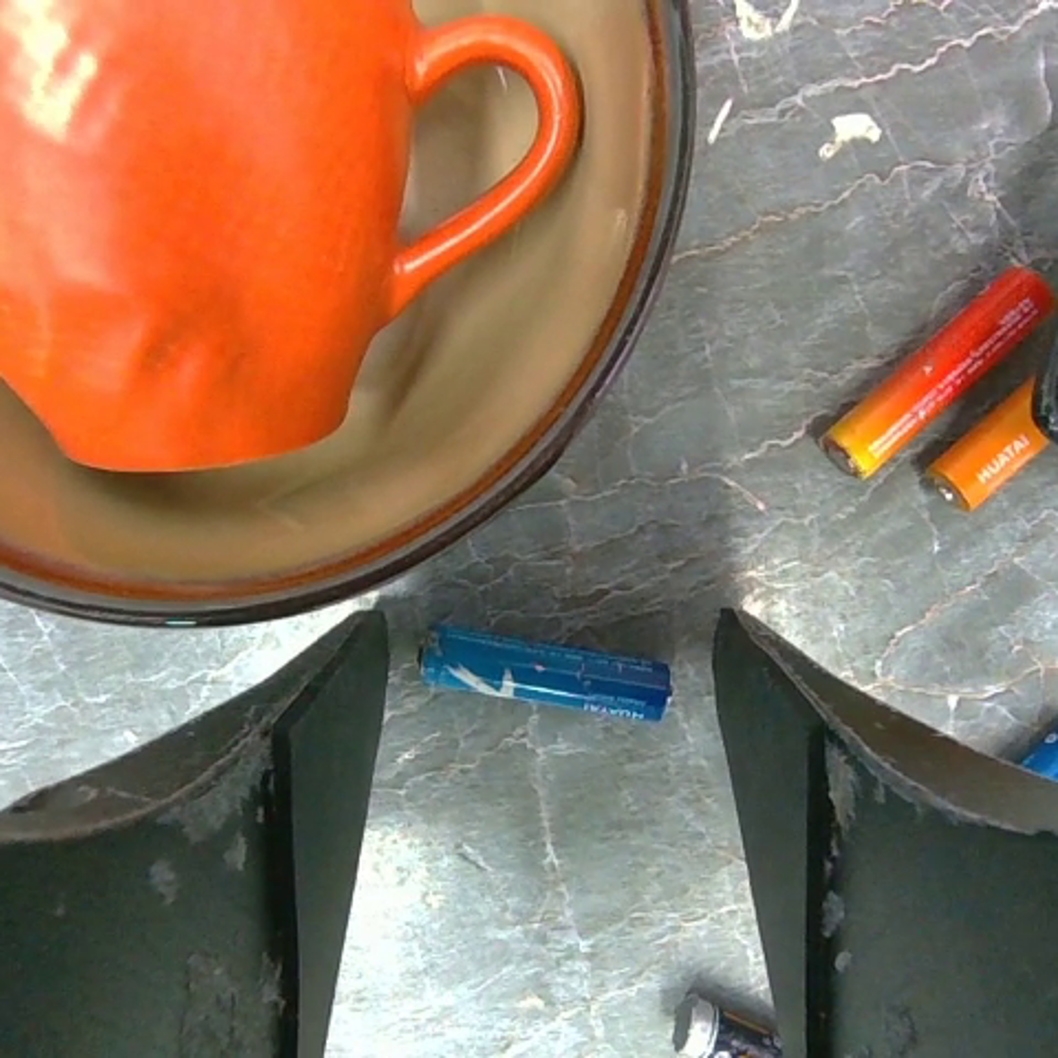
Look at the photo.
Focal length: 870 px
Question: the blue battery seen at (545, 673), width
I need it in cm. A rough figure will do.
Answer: 1 cm

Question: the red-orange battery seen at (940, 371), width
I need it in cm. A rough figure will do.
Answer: 1 cm

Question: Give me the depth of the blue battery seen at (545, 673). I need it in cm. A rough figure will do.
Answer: 15 cm

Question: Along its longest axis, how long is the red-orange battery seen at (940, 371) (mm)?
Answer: 43 mm

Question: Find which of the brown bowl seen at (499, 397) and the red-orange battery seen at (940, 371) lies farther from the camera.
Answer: the red-orange battery

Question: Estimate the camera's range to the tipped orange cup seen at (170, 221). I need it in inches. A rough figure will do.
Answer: 3 in

